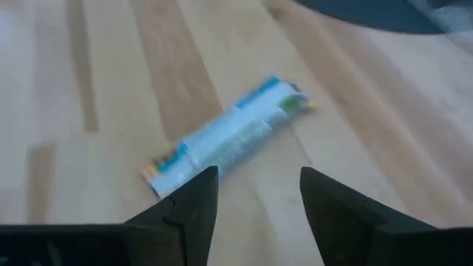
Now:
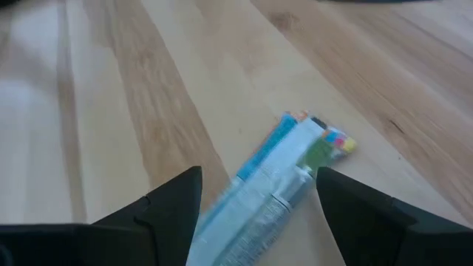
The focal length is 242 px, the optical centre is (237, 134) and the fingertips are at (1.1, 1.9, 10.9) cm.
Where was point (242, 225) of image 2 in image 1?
[236, 133]
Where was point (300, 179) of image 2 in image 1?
[278, 114]
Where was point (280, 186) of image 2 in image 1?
[264, 116]
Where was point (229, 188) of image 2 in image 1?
[228, 110]
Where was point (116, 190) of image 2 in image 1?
[127, 107]
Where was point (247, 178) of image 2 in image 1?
[242, 107]
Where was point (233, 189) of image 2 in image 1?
[231, 112]
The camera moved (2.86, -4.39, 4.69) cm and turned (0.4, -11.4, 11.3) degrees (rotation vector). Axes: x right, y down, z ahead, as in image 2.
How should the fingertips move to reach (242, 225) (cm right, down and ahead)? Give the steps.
Same point in image 1: (236, 133)
Lens distortion: small
Corrected for the turn = (236, 133) rotated by (-0.4, 11.4, -11.3) degrees = (284, 130)
Shift in y = 130 - 225 = -95 px
Pixels from centre = 130 - 134 = -4 px
Depth = (focal length * move down - pixels from centre * move ahead) / shift = (242 * (-4.39) - (-4) * 4.69) / (-95) = (-1062.38 - (-18.76)) / (-95) = -1043.62 / (-95) = 11.0 cm
Right of the camera = (x - centre x) * depth / focal length = (242 - 237) * 11.0 / 242 = 0.2 cm
Down from the camera = (y - centre y) * depth / focal length = (225 - 134) * 11.0 / 242 = 4.1 cm
Offset = (right, down, depth) - fingertips = (0.2, 4.1, 11.0) - (1.1, 1.9, 10.9) = (-0.9, 2.2, 0.1) cm
Is that point where the fingertips would close? no
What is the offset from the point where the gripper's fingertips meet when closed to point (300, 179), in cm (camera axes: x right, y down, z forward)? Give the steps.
Same point in image 1: (278, 114)
Lens distortion: small
Corrected for the turn = (278, 114) rotated by (-0.4, 11.4, -11.3) degrees = (325, 102)
Shift in y = 102 - 179 = -77 px
Pixels from centre = 102 - 134 = -32 px
Depth = (focal length * move down - pixels from centre * move ahead) / shift = (242 * (-4.39) - (-32) * 4.69) / (-77) = (-1062.38 - (-150.08)) / (-77) = -912.3 / (-77) = 11.8 cm
Right of the camera = (x - centre x) * depth / focal length = (300 - 237) * 11.8 / 242 = 3.1 cm
Down from the camera = (y - centre y) * depth / focal length = (179 - 134) * 11.8 / 242 = 2.2 cm
Offset = (right, down, depth) - fingertips = (3.1, 2.2, 11.8) - (1.1, 1.9, 10.9) = (2.0, 0.3, 0.9) cm
Is that point where the fingertips would close? maybe
